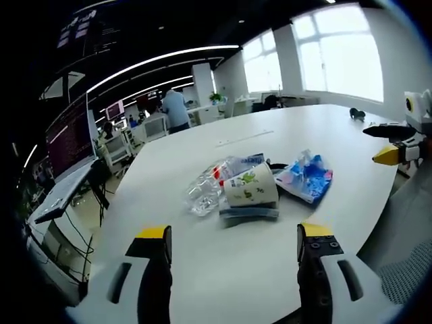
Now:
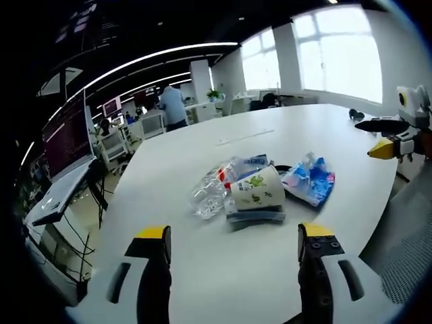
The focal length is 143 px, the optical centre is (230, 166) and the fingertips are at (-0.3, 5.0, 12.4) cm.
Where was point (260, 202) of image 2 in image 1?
[253, 199]
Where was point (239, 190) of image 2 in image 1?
[232, 187]
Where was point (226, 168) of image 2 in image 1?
[221, 166]
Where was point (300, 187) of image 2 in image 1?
[295, 184]
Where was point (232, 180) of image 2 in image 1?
[226, 178]
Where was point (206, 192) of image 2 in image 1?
[200, 189]
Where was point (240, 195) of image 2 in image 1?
[232, 191]
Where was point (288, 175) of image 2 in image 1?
[283, 173]
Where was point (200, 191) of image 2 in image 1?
[194, 188]
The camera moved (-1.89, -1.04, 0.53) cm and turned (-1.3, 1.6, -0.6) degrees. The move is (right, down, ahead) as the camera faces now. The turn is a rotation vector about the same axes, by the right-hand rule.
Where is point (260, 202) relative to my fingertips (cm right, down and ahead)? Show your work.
Match in image 1: (253, 199)
Lens distortion: small
With the camera's turn undone = (253, 199) rotated by (1.3, -1.6, 0.6) degrees = (248, 196)
Disparity in x = 248 - 260 = -12 px
Pixels from centre = 248 - 230 = 18 px
Depth = (focal length × move right - pixels from centre × move ahead) / disparity = (143 × (-1.89) - 18 × 0.53) / (-12) = (-270.27 - 9.54) / (-12) = -279.81 / (-12) = 23.3 cm
Right of the camera ≈ 5.2 cm
Down from the camera ≈ 6.2 cm
From the fingertips = (right, down, depth) - fingertips = (5.2, 6.2, 23.3) - (-0.3, 5.0, 12.4) = (5.5, 1.2, 10.9) cm
Between the fingers? no
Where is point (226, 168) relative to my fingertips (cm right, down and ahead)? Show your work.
Match in image 1: (221, 166)
Lens distortion: small
With the camera's turn undone = (221, 166) rotated by (1.3, -1.6, 0.6) degrees = (217, 163)
Disparity in x = 217 - 226 = -9 px, too small to triangulate
Estimated depth ≈ 30.1 cm
Right of the camera ≈ -0.7 cm
Down from the camera ≈ 0.5 cm
From the fingertips = (right, down, depth) - fingertips = (-0.7, 0.5, 30.1) - (-0.3, 5.0, 12.4) = (-0.4, -4.5, 17.7) cm
Between the fingers? no
